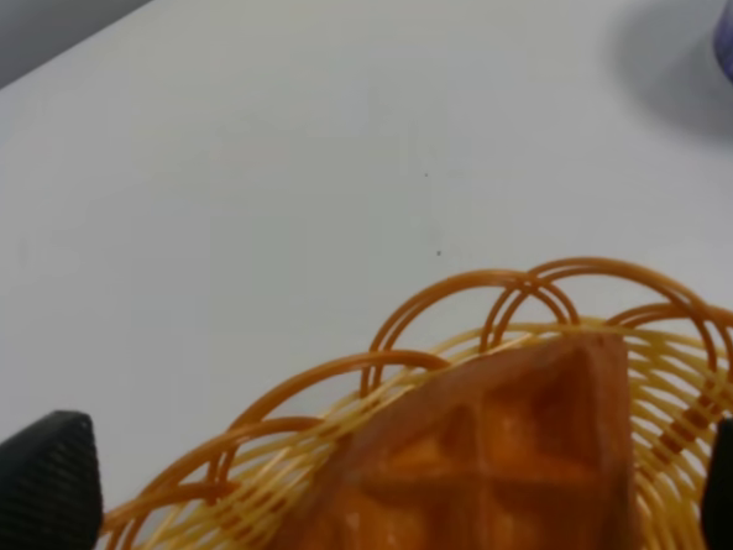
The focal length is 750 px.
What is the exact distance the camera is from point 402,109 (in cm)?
27.2

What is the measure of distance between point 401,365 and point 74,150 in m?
0.14

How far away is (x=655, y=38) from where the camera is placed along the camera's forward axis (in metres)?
0.28

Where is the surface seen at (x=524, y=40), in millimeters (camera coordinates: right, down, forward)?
(60, -89, 287)

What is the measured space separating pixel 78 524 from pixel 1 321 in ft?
0.46

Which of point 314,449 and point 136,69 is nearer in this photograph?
point 314,449

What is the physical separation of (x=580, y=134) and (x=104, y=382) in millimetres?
177

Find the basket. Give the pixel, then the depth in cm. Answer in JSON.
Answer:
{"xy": [467, 286], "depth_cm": 23.3}

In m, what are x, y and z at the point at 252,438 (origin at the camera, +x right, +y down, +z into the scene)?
(-0.031, 0.045, 0.205)

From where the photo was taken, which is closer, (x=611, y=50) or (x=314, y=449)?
(x=314, y=449)

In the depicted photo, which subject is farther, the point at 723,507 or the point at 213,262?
the point at 213,262

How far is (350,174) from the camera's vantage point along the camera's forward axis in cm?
25.8

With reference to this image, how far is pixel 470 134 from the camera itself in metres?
0.27

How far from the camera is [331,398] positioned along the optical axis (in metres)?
0.21

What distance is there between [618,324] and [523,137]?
0.256 feet

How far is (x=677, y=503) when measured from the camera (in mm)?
194

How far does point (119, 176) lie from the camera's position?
26.3 centimetres

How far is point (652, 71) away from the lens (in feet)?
0.90
